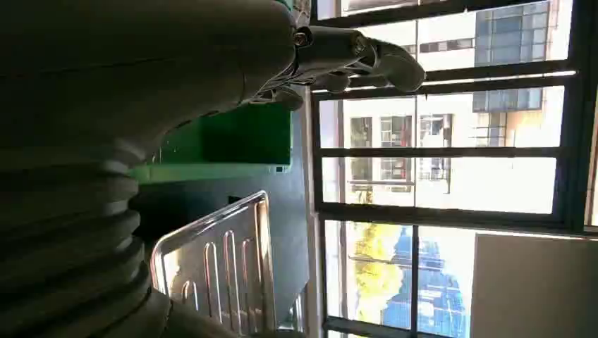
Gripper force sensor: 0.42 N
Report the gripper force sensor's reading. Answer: The gripper force sensor reads 0.42 N.
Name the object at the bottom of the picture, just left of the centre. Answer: A ridged metal tray or rack
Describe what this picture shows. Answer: A sideways view past a dark robot hand and its ribbed wrist shows a green container and a ridged metal tray on a grey surface, beside large windows looking out on buildings and a yellow-leaved tree.
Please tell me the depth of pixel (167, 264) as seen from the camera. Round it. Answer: Around 32 centimeters.
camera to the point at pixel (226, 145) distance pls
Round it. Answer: Around 54 centimeters.
